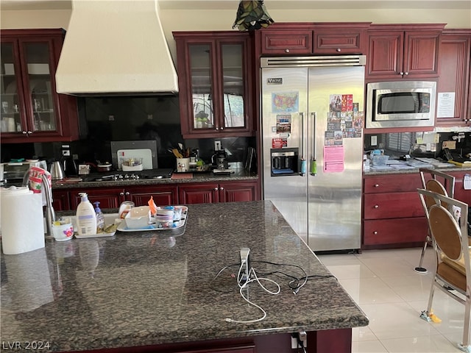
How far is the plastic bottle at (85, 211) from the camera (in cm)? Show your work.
Edges: (84, 192), (87, 235)
Real size ≈ 22.0 cm
Apparent size = √((87 - 84)² + (235 - 192)²) = 43 px
Focal length ≈ 370 px
Depth = focal length × real size / apparent size = 370 × 22.0 / 43 = 189.3 cm
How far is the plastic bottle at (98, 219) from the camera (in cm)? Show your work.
Edges: (97, 201), (101, 231)
Real size ≈ 16.6 cm
Apparent size = √((101 - 97)² + (231 - 201)²) = 30 px
Depth = focal length × real size / apparent size = 370 × 16.6 / 30 = 204.7 cm
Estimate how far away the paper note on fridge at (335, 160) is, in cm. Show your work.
Edges: (333, 145), (333, 172)
Real size ≈ 27.0 cm
Apparent size = 172 - 145 = 27 px
Depth = focal length × real size / apparent size = 370 × 27.0 / 27 = 370.0 cm
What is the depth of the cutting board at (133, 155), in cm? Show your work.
Edges: (117, 159), (152, 158)
Real size ≈ 38.7 cm
Apparent size = √((152 - 117)² + (159 - 158)²) = 35 px
Depth = focal length × real size / apparent size = 370 × 38.7 / 35 = 409.1 cm
